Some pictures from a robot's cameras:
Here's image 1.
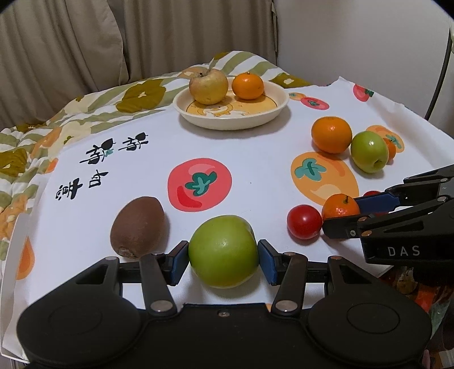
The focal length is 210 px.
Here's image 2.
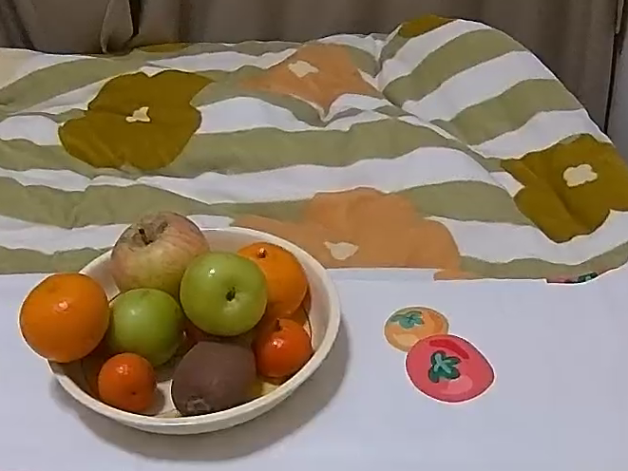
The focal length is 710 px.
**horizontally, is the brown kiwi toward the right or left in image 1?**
left

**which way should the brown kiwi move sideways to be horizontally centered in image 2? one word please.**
right

